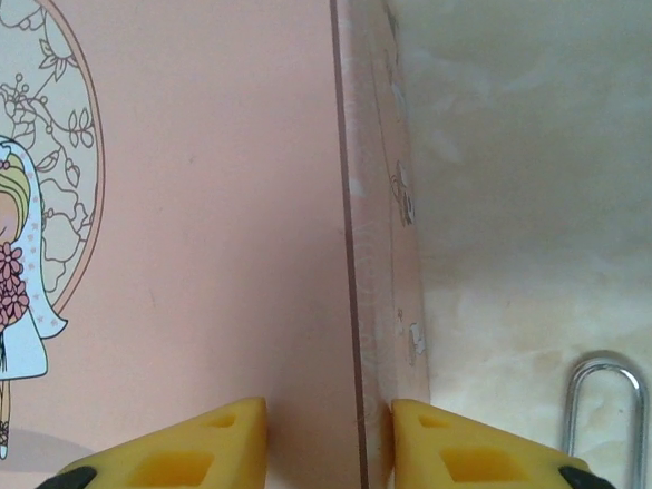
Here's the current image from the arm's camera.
### What is the distance between the camera and the padlock at 604,412? [cm]
14.4 cm

### Report the depth value at the table at 524,152. [cm]
15.6 cm

### I want to know how far point 420,107 is from the camera. [cm]
17.0 cm

### Find the distance between point 361,266 and the camera. [cm]
8.6 cm

### How much further from the camera does point 602,476 appear to be than point 283,114? [cm]
5.2 cm

### Q: distance between the padlock at 604,412 and the table at 524,152? [cm]
9.3 cm

